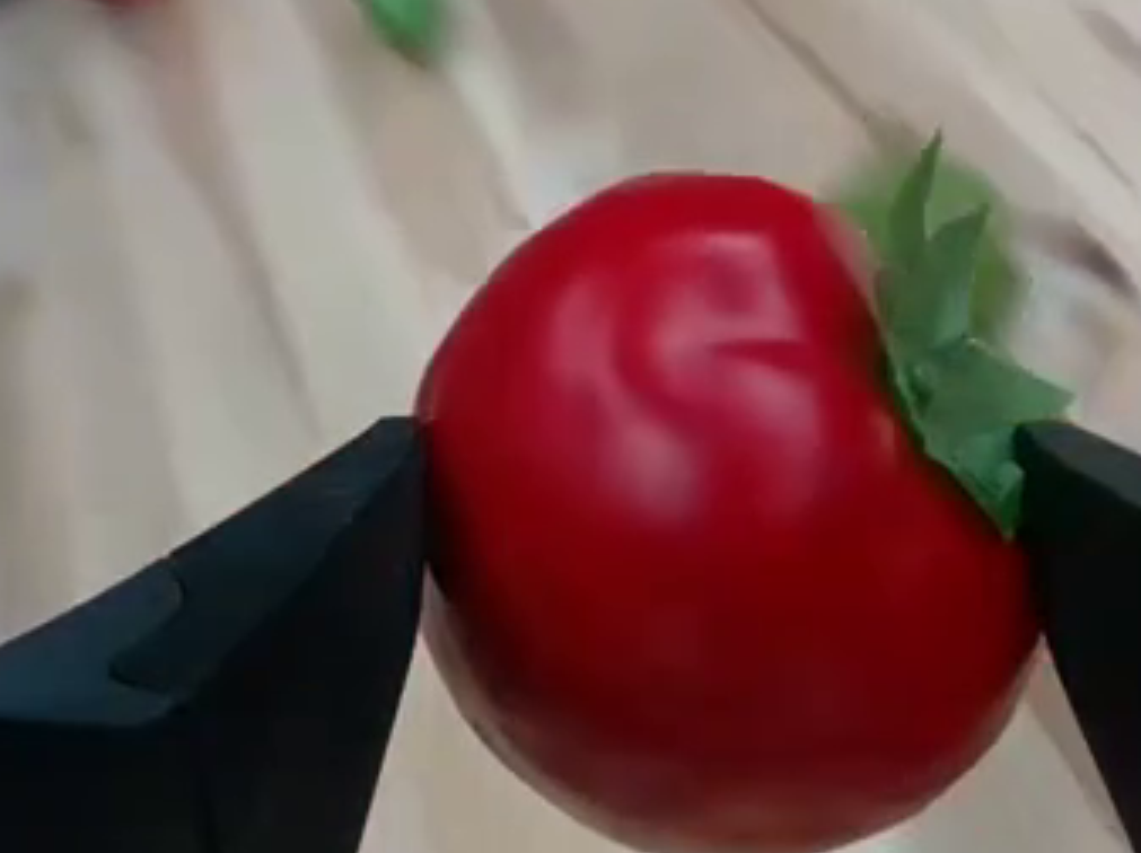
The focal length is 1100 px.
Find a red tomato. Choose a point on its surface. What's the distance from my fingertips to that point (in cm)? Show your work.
Where the fingertips would meet: pixel (752, 482), depth: about 10.9 cm
Red tomato: pixel (729, 634), depth: about 8.9 cm
Forward = object depth - fingertip depth = 8.9 - 10.9 = -2.0 cm
Right of the fingertips: about -0.4 cm
Down from the fingertips: about 0.9 cm
Straight-line distance = sqrt(forward^2 + right^2 + down^2) = sqrt((-2.0)^2 + (-0.4)^2 + 0.9^2) = 2.2 cm
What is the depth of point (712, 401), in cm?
9.2
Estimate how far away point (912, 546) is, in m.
0.09
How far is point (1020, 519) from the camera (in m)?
0.10
